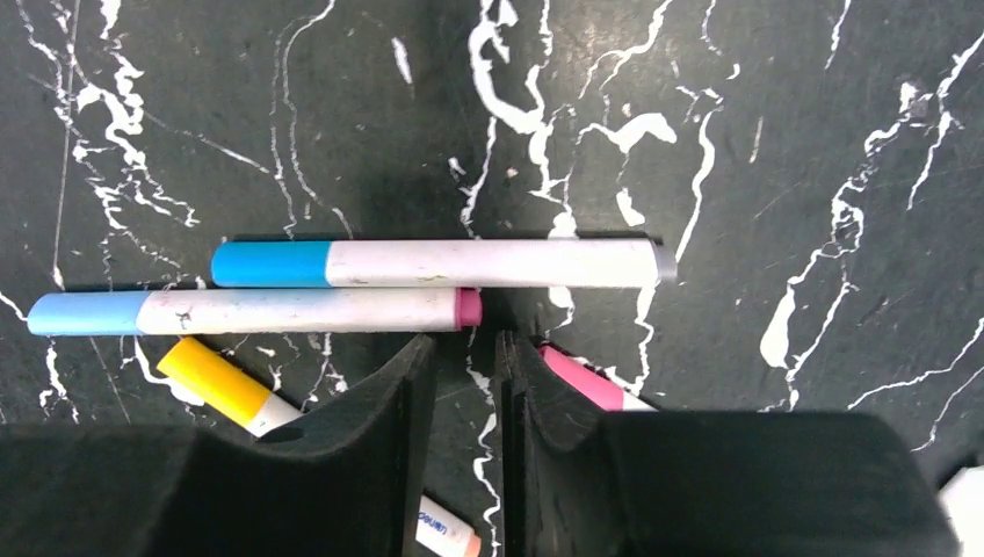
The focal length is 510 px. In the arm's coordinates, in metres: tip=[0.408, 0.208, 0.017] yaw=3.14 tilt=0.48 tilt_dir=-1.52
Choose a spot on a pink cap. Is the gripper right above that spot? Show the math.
Pink cap: at (469, 301)
Going straight down, the gripper lands at: (465, 337)
Gap right in the picture ≈ 0.002 m
Gap up in the picture ≈ 0.016 m
Picture right, in the arm's axes = (cos(yaw), sin(yaw)) = (cos(3.14), sin(3.14)) = (-1.000, 0.002)
Picture up, in the arm's axes = (-sin(yaw), cos(yaw)) = (-0.002, -1.000)
Move = gap right × picture right + gap up × picture up = 0.002 × (-1.000, 0.002) + 0.016 × (-0.002, -1.000) = (-0.002, -0.016) m
Target = tip + move = (0.408, 0.208) + (-0.002, -0.016) = (0.406, 0.192) m
Distance to move = √((-0.002)² + (-0.016)²) = 0.016 m
Lined up (within 0.02 m)? 0.016 < 0.02, so yes
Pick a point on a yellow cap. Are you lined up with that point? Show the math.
Yellow cap: at (189, 364)
Going straight down, the gripper lands at: (465, 337)
Gap right in the picture ≈ -0.079 m
Gap up in the picture ≈ -0.004 m
Picture right, in the arm's axes = (cos(yaw), sin(yaw)) = (cos(3.14), sin(3.14)) = (-1.000, 0.002)
Picture up, in the arm's axes = (-sin(yaw), cos(yaw)) = (-0.002, -1.000)
Move = gap right × picture right + gap up × picture up = -0.079 × (-1.000, 0.002) + (-0.004) × (-0.002, -1.000) = (0.079, 0.004) m
Target = tip + move = (0.408, 0.208) + (0.079, 0.004) = (0.487, 0.212) m
Distance to move = √(0.079² + 0.004²) = 0.079 m
Lined up (within 0.02 m)? 0.079 ≥ 0.02, so no
